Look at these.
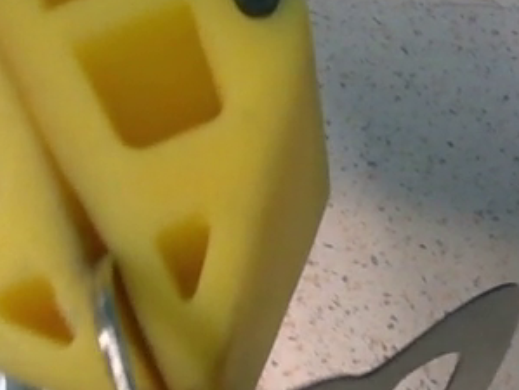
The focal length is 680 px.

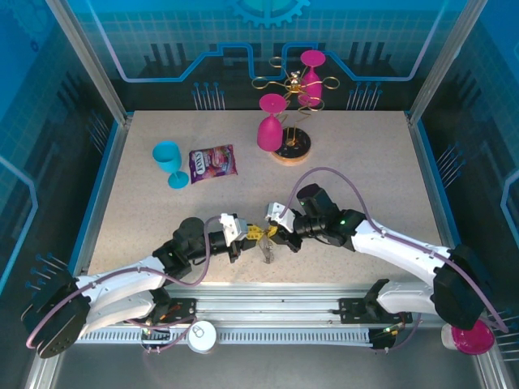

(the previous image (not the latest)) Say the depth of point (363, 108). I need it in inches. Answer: Approximately 12 inches
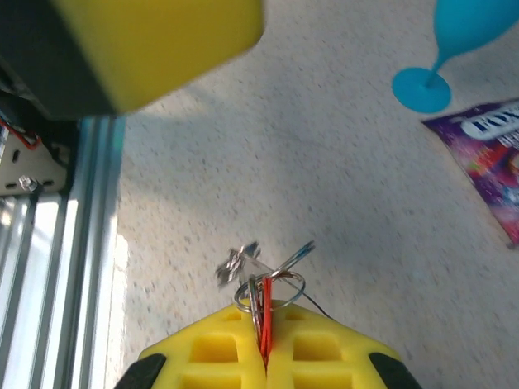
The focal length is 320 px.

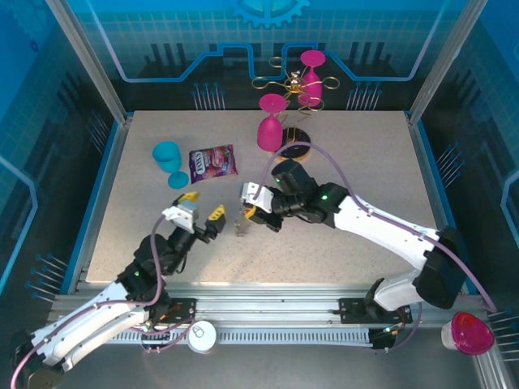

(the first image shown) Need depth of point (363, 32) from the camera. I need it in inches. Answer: Approximately 13 inches
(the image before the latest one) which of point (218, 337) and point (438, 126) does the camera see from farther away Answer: Point (438, 126)
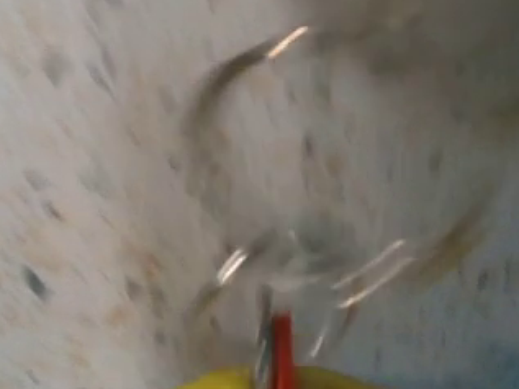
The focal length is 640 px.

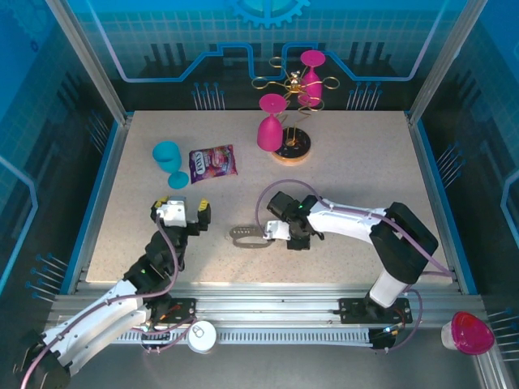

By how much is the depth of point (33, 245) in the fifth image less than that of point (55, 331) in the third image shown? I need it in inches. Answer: 7 inches
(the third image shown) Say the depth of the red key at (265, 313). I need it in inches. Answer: Approximately 3 inches
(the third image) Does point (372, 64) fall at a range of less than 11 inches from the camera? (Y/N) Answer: N
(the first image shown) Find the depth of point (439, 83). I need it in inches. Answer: Approximately 12 inches
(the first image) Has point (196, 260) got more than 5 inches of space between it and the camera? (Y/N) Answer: N
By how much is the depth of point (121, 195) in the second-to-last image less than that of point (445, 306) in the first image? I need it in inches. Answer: 6 inches
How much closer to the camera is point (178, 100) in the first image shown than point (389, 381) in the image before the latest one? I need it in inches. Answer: 2 inches
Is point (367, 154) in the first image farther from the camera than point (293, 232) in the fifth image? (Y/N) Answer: Y
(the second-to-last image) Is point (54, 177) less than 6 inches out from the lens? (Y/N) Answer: Y
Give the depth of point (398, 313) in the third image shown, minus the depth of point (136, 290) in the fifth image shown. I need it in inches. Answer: 7 inches
